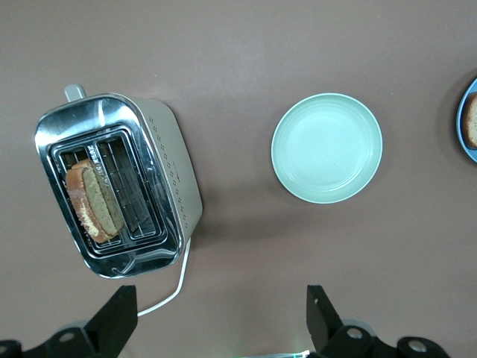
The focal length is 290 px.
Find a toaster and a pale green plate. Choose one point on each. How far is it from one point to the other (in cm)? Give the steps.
Toaster: pixel (175, 179), depth ≈ 42.3 cm
Pale green plate: pixel (326, 147), depth ≈ 53.8 cm
Gap in the image plane ≈ 26.3 cm
Depth gap = 53.8 - 42.3 = 11.5 cm
Straight-line distance = √(gap in the image plane² + depth gap²) = √(26.3² + 11.5²) = 28.7 cm
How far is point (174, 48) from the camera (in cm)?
51.1
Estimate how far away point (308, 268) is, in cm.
59.9
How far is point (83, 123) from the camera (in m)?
0.361
